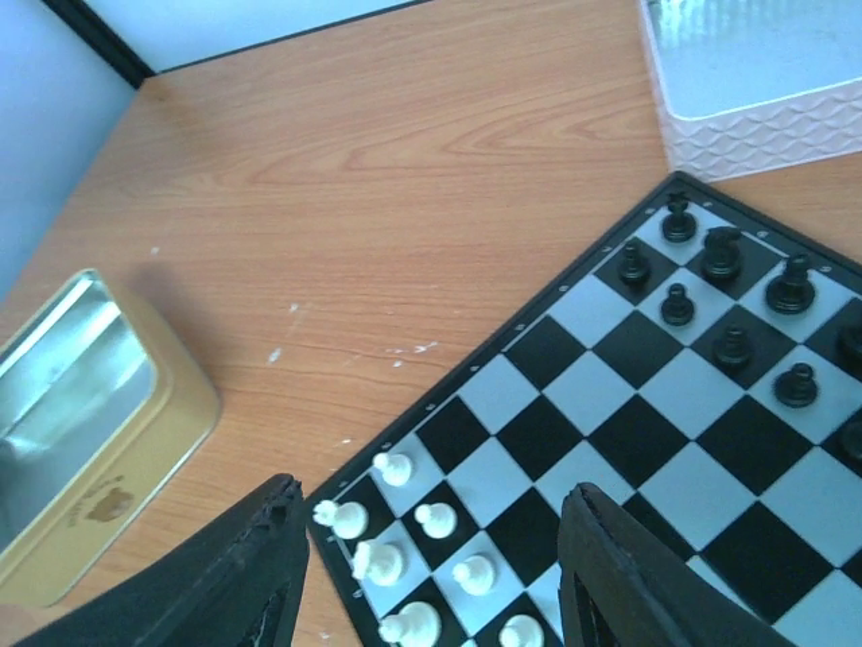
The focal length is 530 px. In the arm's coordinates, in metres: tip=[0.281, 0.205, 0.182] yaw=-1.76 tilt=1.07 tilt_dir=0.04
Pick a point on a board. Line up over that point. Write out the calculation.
Board: pixel (594, 391)
Where the gripper would land: (582, 575)
Gap right in the image: about 0.016 m
Gap up in the image: about 0.079 m
Image right, in the arm's axes = (cos(yaw), sin(yaw)) = (cos(-1.76), sin(-1.76)) = (-0.188, -0.982)
Image up, in the arm's axes = (-sin(yaw), cos(yaw)) = (0.982, -0.188)
Move = gap right * image right + gap up * image up = 0.016 * (-0.188, -0.982) + 0.079 * (0.982, -0.188) = (0.075, -0.031) m
New position = tip + move = (0.281, 0.205) + (0.075, -0.031) = (0.356, 0.174) m
Length of the move = sqrt(0.075^2 + (-0.031)^2) = 0.081 m
Lined up before the move (within 0.02 m)? 0.081 >= 0.02, so no
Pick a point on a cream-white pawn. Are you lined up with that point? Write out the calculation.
Cream-white pawn: pixel (414, 627)
Where the gripper would land: (582, 575)
Gap right in the image: about -0.070 m
Gap up in the image: about -0.018 m
Image right, in the arm's axes = (cos(yaw), sin(yaw)) = (cos(-1.76), sin(-1.76)) = (-0.188, -0.982)
Image up, in the arm's axes = (-sin(yaw), cos(yaw)) = (0.982, -0.188)
Move = gap right * image right + gap up * image up = -0.070 * (-0.188, -0.982) + (-0.018) * (0.982, -0.188) = (-0.005, 0.072) m
New position = tip + move = (0.281, 0.205) + (-0.005, 0.072) = (0.276, 0.277) m
Length of the move = sqrt((-0.005)^2 + 0.072^2) = 0.072 m
Lined up (within 0.02 m)? 0.072 >= 0.02, so no
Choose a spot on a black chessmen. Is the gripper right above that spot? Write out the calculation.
Black chessmen: pixel (788, 290)
Where the gripper would land: (582, 575)
Gap right in the image: about 0.105 m
Gap up in the image: about 0.108 m
Image right, in the arm's axes = (cos(yaw), sin(yaw)) = (cos(-1.76), sin(-1.76)) = (-0.188, -0.982)
Image up, in the arm's axes = (-sin(yaw), cos(yaw)) = (0.982, -0.188)
Move = gap right * image right + gap up * image up = 0.105 * (-0.188, -0.982) + 0.108 * (0.982, -0.188) = (0.086, -0.123) m
New position = tip + move = (0.281, 0.205) + (0.086, -0.123) = (0.367, 0.082) m
Length of the move = sqrt(0.086^2 + (-0.123)^2) = 0.150 m
Lined up (within 0.02 m)? 0.150 >= 0.02, so no
